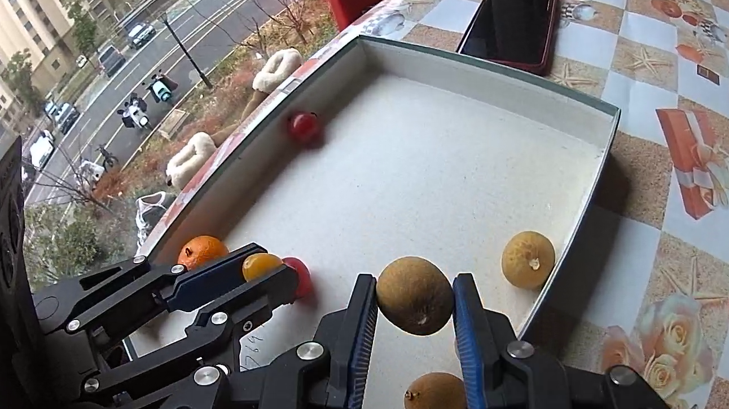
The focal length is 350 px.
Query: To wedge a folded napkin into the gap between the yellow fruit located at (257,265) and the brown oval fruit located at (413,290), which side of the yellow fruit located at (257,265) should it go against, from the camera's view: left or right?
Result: Right
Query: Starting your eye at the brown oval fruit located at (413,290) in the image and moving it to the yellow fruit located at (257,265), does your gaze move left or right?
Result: Left
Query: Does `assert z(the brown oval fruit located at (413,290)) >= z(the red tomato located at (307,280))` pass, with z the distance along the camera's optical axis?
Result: No
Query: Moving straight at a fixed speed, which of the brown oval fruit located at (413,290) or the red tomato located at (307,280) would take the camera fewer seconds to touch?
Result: The brown oval fruit
